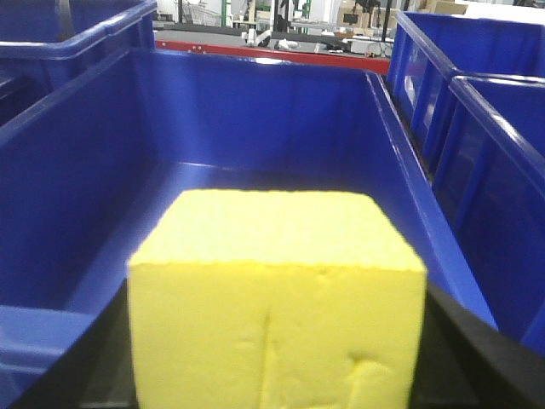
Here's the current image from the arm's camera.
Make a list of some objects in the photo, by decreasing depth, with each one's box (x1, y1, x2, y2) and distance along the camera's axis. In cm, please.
1. blue plastic bin: [387, 13, 545, 174], 70.3 cm
2. blue plastic bin: [0, 49, 495, 328], 49.1 cm
3. blue plastic bin: [0, 0, 156, 125], 48.8 cm
4. blue plastic bin: [433, 78, 545, 355], 47.3 cm

